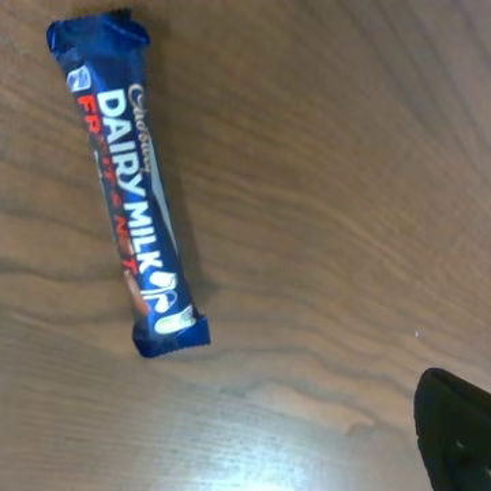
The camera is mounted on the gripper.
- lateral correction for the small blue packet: left
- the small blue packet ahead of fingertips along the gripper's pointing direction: 101 mm
